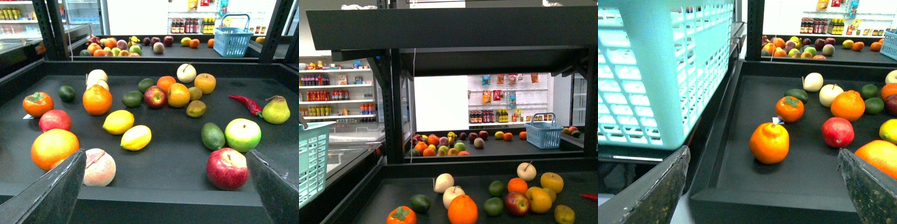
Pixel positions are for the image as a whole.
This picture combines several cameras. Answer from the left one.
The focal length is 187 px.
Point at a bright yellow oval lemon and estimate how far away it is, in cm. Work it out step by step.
Pixel: (118, 122)
Opposite edges: (112, 134), (126, 110)
Span in the image = √((126 - 112)² + (134 - 110)²) = 28 px
Actual span ≈ 8.4 cm
Depth = focal length · actual span / span in the image = 187 · 8.4 / 28 = 56.1 cm
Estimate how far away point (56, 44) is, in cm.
100.5
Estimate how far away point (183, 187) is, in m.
0.38
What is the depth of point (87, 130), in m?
0.56
